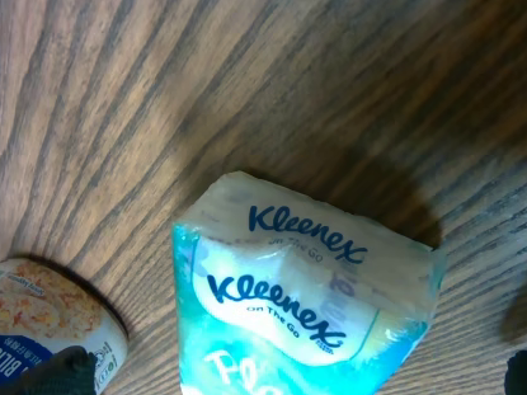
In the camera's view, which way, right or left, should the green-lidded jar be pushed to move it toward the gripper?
right
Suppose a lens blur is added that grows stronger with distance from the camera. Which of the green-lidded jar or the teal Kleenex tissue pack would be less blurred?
the teal Kleenex tissue pack
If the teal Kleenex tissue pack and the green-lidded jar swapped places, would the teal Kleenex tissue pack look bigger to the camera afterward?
no
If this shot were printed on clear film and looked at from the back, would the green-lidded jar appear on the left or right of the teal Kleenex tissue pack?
right
